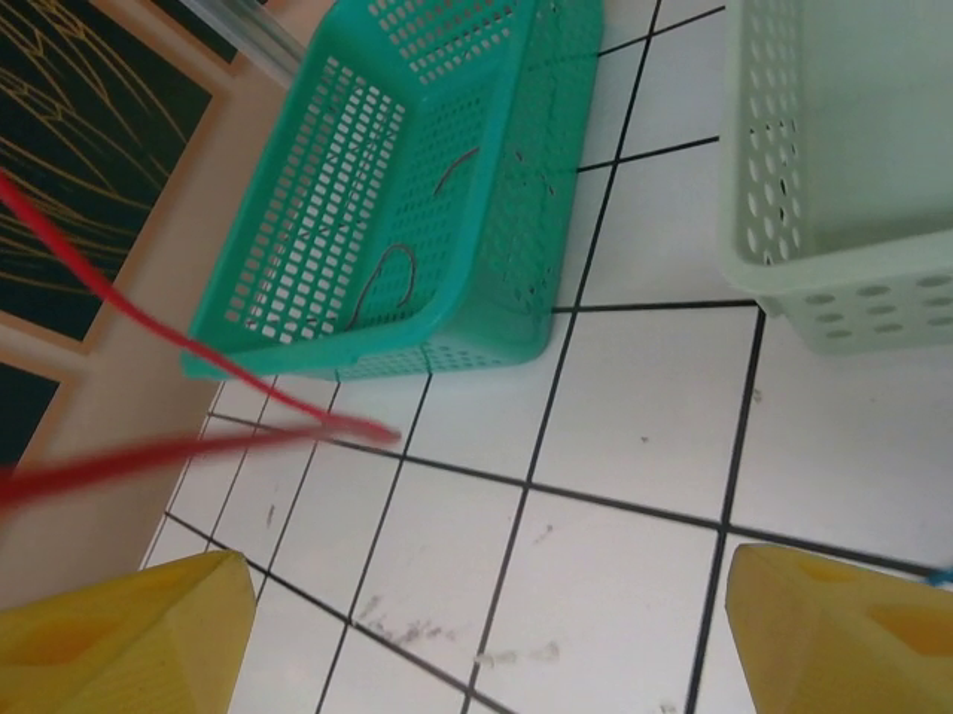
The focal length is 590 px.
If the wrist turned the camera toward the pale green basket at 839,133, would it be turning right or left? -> Right.
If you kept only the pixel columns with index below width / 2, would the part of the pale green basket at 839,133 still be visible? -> No.
